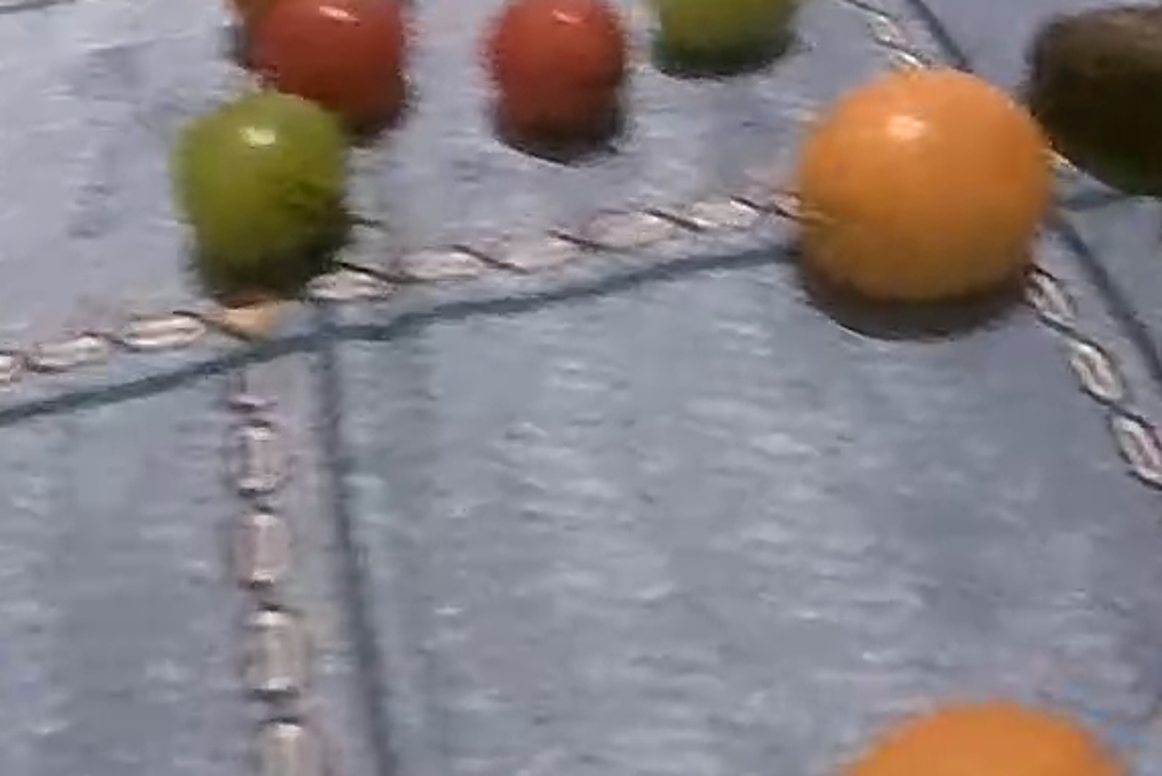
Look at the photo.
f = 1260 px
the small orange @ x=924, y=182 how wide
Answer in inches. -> 1.6 in
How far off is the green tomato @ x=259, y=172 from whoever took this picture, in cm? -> Roughly 18.3 cm.
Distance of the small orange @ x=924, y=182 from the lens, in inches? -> Around 7.1 in.
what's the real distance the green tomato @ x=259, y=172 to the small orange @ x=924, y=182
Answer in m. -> Best guess: 0.101 m.
